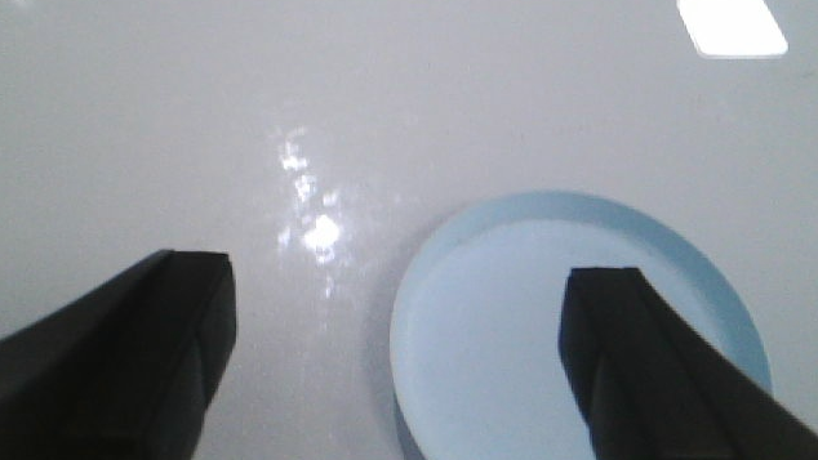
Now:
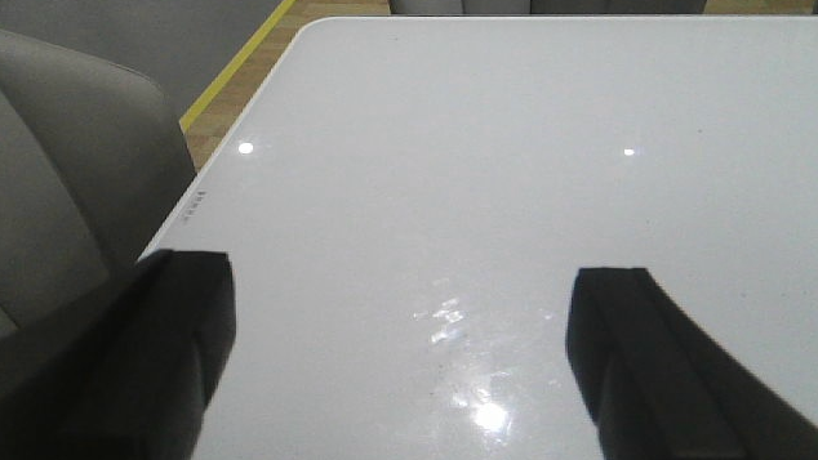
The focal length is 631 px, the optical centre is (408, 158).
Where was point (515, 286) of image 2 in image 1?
[280, 152]
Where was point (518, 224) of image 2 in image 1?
[285, 76]
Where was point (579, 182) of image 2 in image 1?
[357, 18]
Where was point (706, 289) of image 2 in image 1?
[486, 132]
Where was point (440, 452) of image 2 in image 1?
hidden
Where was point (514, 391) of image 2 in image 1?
[276, 276]
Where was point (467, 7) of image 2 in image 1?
out of view
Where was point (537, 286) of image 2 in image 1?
[306, 149]
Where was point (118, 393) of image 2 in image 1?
on the gripper
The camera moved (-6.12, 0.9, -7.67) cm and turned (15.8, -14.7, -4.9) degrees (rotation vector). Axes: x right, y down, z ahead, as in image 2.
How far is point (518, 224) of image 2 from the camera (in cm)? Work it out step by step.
Match in image 1: (285, 76)
Lens distortion: small
With the camera's turn undone = (285, 76) rotated by (-15.8, 14.7, 4.9) degrees = (449, 249)
Disparity in x = 449 − 518 = -69 px
Pixels from centre = 449 − 408 = 41 px
Depth = (focal length × move right − pixels from centre × move ahead) / disparity = (631 × (-6.12) − 41 × (-7.67)) / (-69) = (-3861.72 − (-314.47)) / (-69) = -3547.25 / (-69) = 51.4 cm
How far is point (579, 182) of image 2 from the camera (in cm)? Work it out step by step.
Match in image 1: (357, 18)
Lens distortion: small
With the camera's turn undone = (357, 18) rotated by (-15.8, 14.7, 4.9) degrees = (525, 198)
Disparity in x = 525 − 579 = -54 px
Pixels from centre = 525 − 408 = 117 px
Depth = (focal length × move right − pixels from centre × move ahead) / disparity = (631 × (-6.12) − 117 × (-7.67)) / (-54) = (-3861.72 − (-897.39)) / (-54) = -2964.33 / (-54) = 54.9 cm
